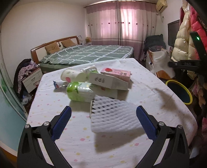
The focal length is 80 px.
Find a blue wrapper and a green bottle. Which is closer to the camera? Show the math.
Blue wrapper: at (59, 84), depth ~ 30.0 cm
Green bottle: at (80, 92), depth ~ 21.7 cm
Depths: 21.7 < 30.0
Closer: green bottle
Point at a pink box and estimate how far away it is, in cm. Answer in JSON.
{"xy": [116, 73], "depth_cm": 31.2}
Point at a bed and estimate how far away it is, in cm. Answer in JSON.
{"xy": [88, 54], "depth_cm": 149.9}
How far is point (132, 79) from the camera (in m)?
0.346
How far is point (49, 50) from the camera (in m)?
1.719
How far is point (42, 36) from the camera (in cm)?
149.9
